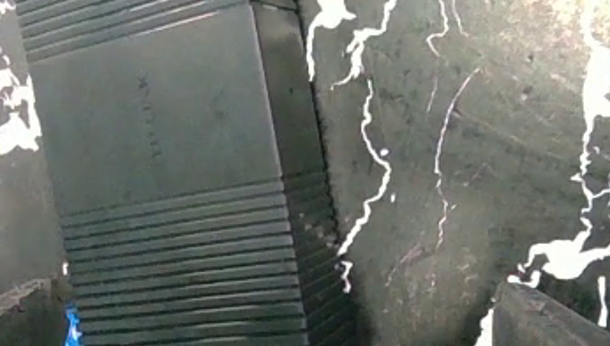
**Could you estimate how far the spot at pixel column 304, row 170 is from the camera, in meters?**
About 0.180 metres from the camera.

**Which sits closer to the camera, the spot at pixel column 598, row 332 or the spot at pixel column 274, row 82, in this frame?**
Going with the spot at pixel column 598, row 332.

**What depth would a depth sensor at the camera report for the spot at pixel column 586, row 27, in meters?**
Its depth is about 0.165 metres.

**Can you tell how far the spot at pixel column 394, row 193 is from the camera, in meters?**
Looks like 0.186 metres.

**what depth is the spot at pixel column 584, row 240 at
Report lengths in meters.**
About 0.169 metres from the camera.

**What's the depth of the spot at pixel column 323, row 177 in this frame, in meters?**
Approximately 0.187 metres.

